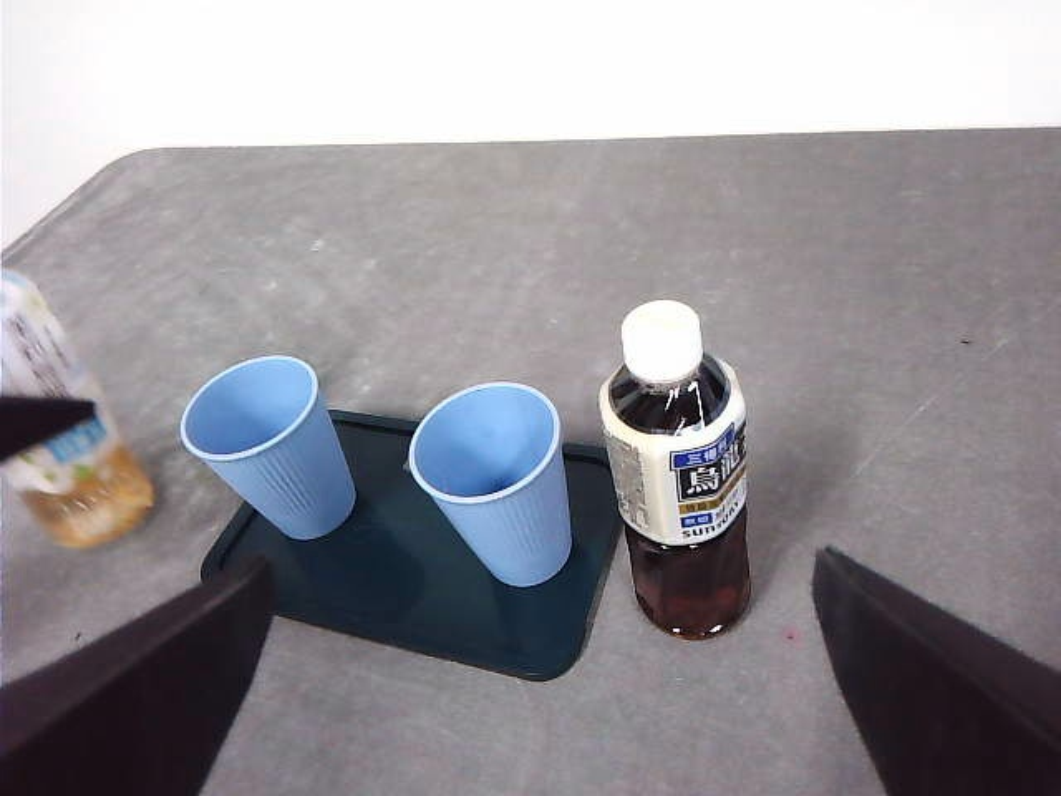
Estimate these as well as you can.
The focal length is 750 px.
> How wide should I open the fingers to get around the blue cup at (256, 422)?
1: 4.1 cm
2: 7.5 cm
2
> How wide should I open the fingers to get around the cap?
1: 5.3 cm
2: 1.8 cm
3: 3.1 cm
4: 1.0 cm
3
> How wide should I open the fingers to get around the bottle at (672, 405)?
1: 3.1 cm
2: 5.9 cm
2
